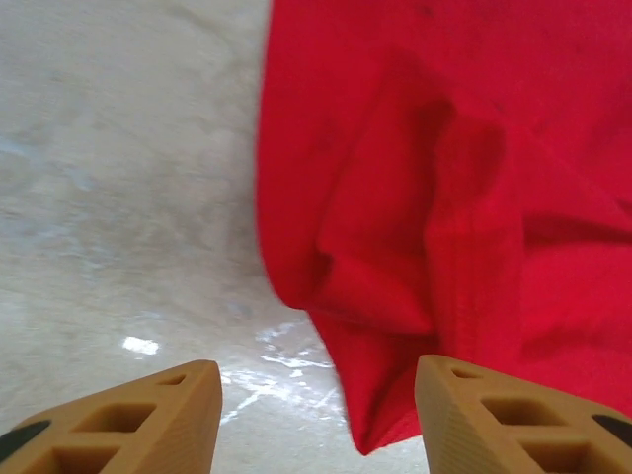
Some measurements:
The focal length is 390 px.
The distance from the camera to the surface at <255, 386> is 152 millimeters.
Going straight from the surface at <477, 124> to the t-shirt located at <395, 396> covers 104 millimeters.
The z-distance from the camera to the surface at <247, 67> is 145 millimeters.
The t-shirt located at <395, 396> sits 149 millimeters from the camera.
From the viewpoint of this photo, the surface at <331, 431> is 157 millimeters away.
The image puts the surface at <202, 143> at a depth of 145 millimeters.
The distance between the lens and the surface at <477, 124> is 130 millimeters.
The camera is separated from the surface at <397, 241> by 150 millimeters.
